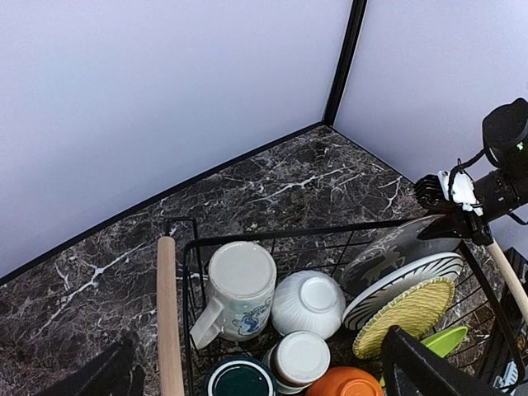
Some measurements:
Question: If you cut the photo in half but wanted to keep the woven yellow plate at 417,309, which half would you keep, right or left?
Answer: right

Question: Because of the woven yellow plate at 417,309, which side of the frame is the safe lane, right or left?
Answer: left

